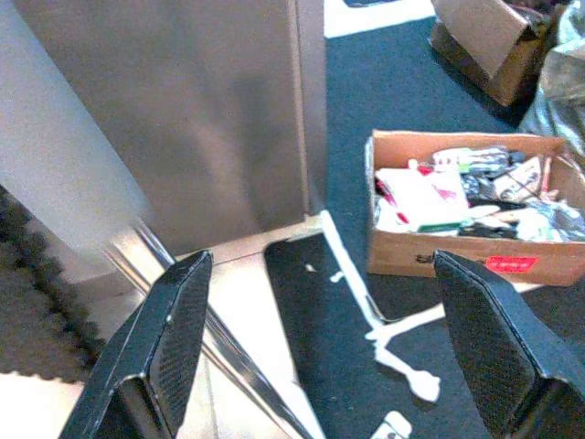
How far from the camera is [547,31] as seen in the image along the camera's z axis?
105.7 centimetres

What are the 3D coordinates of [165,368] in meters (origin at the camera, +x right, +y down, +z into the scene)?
(-0.025, 0.030, 0.072)

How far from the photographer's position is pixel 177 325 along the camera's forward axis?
0.261 ft

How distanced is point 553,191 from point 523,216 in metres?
0.127

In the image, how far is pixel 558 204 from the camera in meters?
0.861

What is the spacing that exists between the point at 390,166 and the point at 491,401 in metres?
0.956

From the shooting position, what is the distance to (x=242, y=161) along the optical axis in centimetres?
80.7

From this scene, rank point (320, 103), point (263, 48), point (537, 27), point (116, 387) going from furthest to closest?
point (537, 27), point (320, 103), point (263, 48), point (116, 387)

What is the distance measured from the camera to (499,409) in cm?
7.8

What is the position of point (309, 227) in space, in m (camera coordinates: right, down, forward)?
(0.046, 0.034, 1.018)

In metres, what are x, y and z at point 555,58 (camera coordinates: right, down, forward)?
(0.595, -0.354, 0.832)

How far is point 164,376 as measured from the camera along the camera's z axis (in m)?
0.072

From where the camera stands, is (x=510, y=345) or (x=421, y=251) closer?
(x=510, y=345)

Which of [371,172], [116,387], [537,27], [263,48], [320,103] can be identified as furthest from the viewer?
[537,27]

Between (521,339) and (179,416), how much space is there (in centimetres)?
7.3

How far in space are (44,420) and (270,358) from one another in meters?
0.491

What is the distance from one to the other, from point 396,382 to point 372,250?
0.279 meters

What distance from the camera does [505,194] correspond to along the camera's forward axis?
2.983ft

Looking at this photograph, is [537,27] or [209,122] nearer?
[209,122]

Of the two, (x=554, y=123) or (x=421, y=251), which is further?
(x=554, y=123)

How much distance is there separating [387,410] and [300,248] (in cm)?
42.4

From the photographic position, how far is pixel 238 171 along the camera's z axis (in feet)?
2.697

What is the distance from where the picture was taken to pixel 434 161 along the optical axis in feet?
3.102
